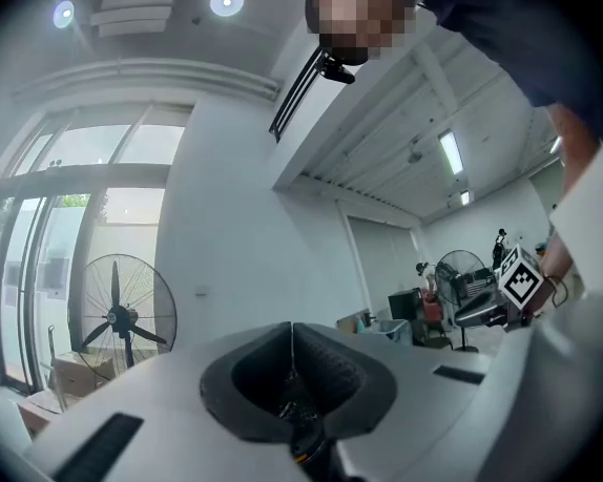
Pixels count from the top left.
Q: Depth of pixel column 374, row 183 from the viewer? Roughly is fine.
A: 270 cm
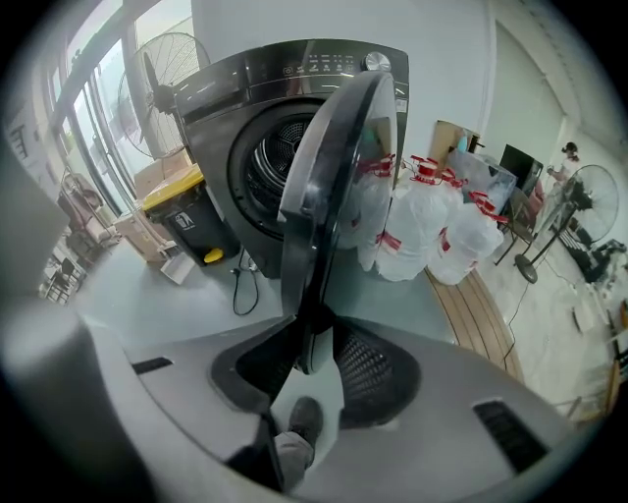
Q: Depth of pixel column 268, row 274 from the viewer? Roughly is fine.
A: 74 cm
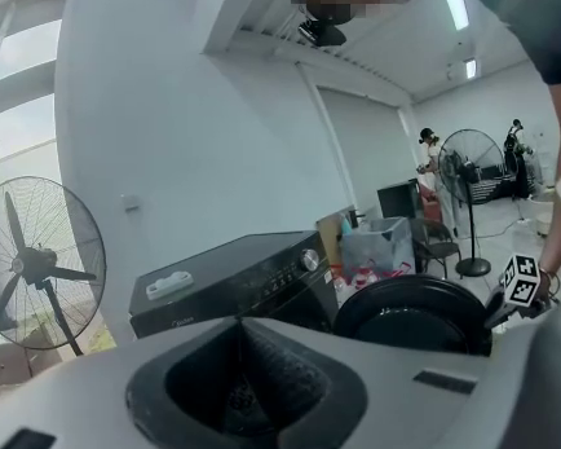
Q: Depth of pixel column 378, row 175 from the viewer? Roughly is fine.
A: 306 cm
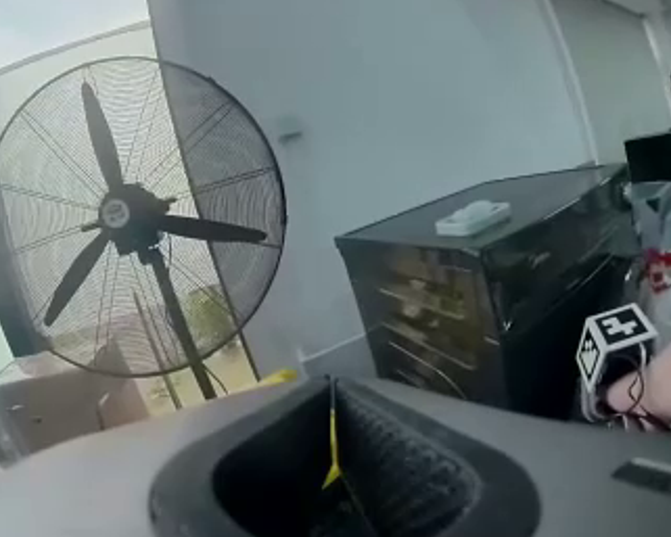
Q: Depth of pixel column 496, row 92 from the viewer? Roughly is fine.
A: 139 cm
